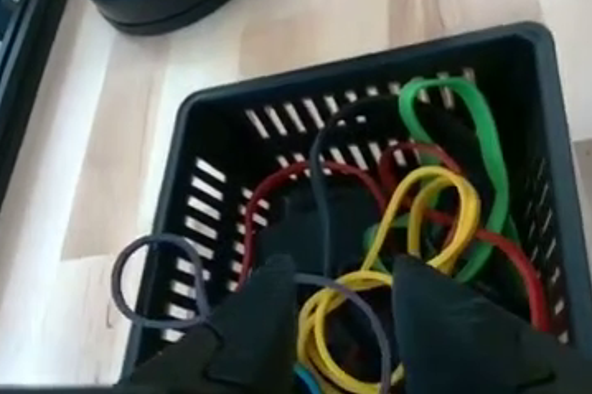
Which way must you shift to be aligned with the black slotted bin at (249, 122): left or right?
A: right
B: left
B

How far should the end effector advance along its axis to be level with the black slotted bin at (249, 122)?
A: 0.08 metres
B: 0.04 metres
A

